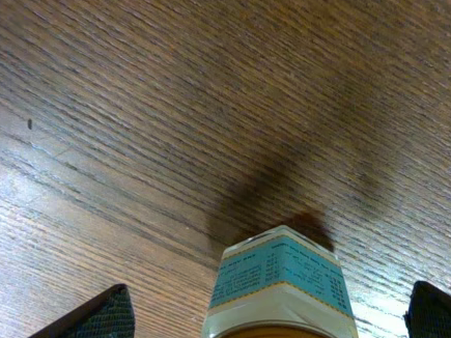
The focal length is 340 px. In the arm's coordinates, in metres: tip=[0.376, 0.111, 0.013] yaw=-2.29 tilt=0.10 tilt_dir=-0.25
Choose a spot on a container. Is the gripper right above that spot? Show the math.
Container: at (280, 314)
Spot straight below the gripper: (273, 254)
Gap right in the picture ≈ 0.003 m
Gap up in the picture ≈ 0.012 m (measured parallel to the ground, though from here the point appears below the landing spot)
Picture right, in the arm's axes = (cos(yaw), sin(yaw)) = (cos(-2.29), sin(-2.29)) = (-0.659, -0.752)
Picture up, in the arm's axes = (-sin(yaw), cos(yaw)) = (0.752, -0.659)
Move = gap right × picture right + gap up × picture up = 0.003 × (-0.659, -0.752) + 0.012 × (0.752, -0.659) = (0.007, -0.010) m
New position = tip + move = (0.376, 0.111) + (0.007, -0.010) = (0.383, 0.101) m
Distance to move = √(0.007² + (-0.010)²) = 0.012 m
Lined up (within 0.02 m)? 0.012 < 0.02, so yes
